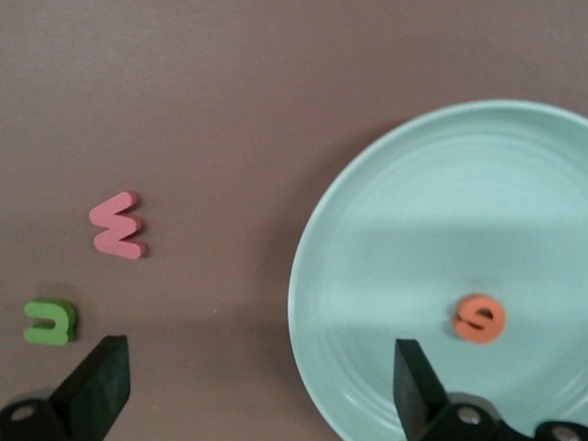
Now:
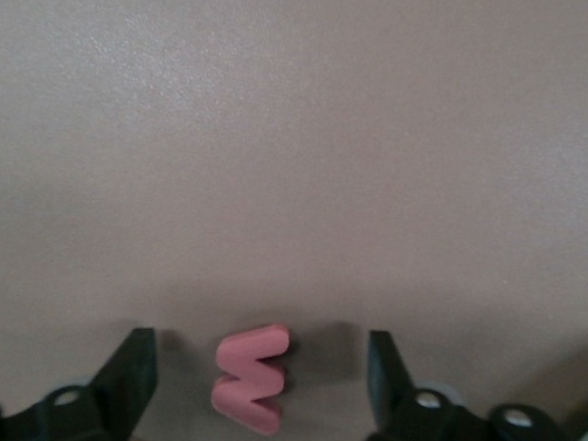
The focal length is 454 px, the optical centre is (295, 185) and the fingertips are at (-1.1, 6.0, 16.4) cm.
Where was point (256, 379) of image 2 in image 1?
[118, 226]
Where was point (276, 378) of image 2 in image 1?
[131, 222]
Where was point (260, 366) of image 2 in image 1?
[118, 217]
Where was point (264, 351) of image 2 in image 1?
[118, 208]
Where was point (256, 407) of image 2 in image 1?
[124, 243]
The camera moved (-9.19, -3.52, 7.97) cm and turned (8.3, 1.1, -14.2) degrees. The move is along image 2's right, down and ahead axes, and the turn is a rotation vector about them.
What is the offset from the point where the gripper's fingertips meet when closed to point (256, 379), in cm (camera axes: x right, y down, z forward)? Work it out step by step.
In image 1: (118, 226)
Lens distortion: small
Corrected for the turn = (118, 226) rotated by (-8.3, -1.1, 14.2) degrees = (92, 246)
Parallax in x = 92 - 256 = -164 px
Pixels from centre = 92 - 295 = -203 px
Depth = (focal length * move right - pixels from centre * move ahead) / parallax = (454 * (-9.19) - (-203) * 7.97) / (-164) = (-4172.26 - (-1617.91)) / (-164) = -2554.35 / (-164) = 15.6 cm
Right of the camera = (x - centre x) * depth / focal length = (256 - 295) * 15.6 / 454 = -1.3 cm
Down from the camera = (y - centre y) * depth / focal length = (379 - 185) * 15.6 / 454 = 6.7 cm
From the fingertips = (right, down, depth) - fingertips = (-1.3, 6.7, 15.6) - (-1.1, 6.0, 16.4) = (-0.2, 0.7, -0.8) cm
Is that point where the fingertips would close? yes
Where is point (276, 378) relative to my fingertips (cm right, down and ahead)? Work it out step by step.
In image 1: (131, 222)
Lens distortion: small
Corrected for the turn = (131, 222) rotated by (-8.3, -1.1, 14.2) degrees = (106, 245)
Parallax in x = 106 - 276 = -170 px
Pixels from centre = 106 - 295 = -189 px
Depth = (focal length * move right - pixels from centre * move ahead) / parallax = (454 * (-9.19) - (-189) * 7.97) / (-170) = (-4172.26 - (-1506.33)) / (-170) = -2665.93 / (-170) = 15.7 cm
Right of the camera = (x - centre x) * depth / focal length = (276 - 295) * 15.7 / 454 = -0.7 cm
Down from the camera = (y - centre y) * depth / focal length = (378 - 185) * 15.7 / 454 = 6.7 cm
From the fingertips = (right, down, depth) - fingertips = (-0.7, 6.7, 15.7) - (-1.1, 6.0, 16.4) = (0.4, 0.7, -0.7) cm
Is that point where the fingertips would close? yes
